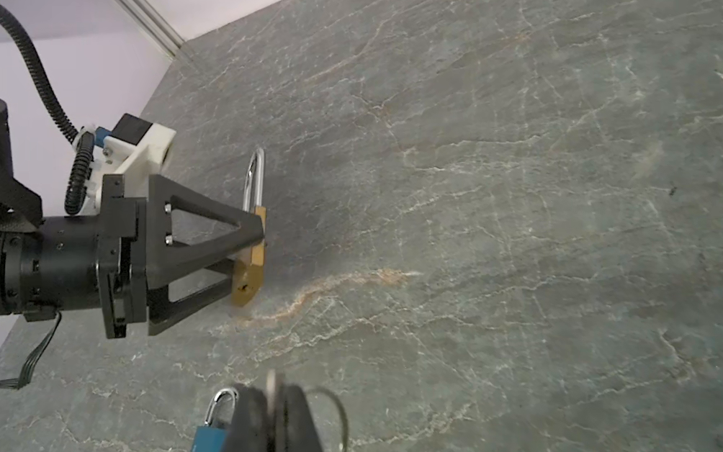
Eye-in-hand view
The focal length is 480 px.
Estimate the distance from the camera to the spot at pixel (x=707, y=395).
Approximately 9.8 inches
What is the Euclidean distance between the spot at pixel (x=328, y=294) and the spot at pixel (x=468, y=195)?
Approximately 4.7 inches
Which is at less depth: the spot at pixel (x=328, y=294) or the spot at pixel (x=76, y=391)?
The spot at pixel (x=328, y=294)
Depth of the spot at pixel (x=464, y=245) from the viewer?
Approximately 13.3 inches
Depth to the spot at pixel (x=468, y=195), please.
Approximately 14.0 inches
